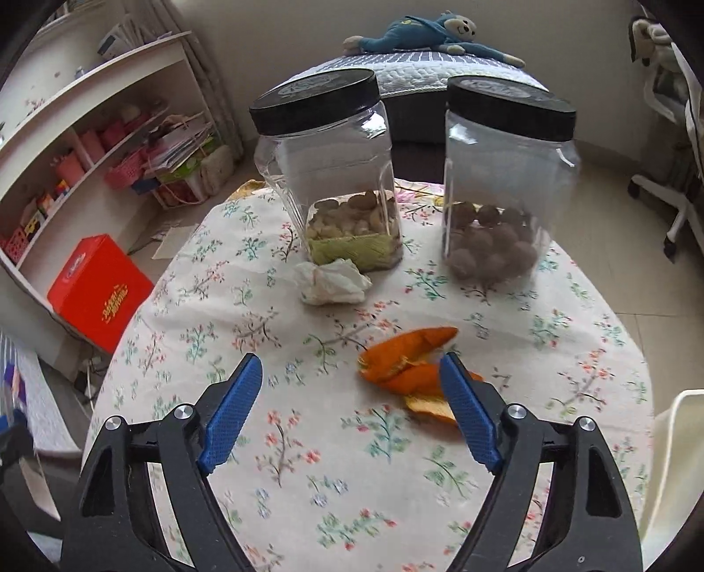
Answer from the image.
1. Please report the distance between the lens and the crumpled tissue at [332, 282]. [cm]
21.1 cm
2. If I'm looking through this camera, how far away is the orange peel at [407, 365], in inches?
7.0 in
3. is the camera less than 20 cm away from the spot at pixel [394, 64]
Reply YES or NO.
NO
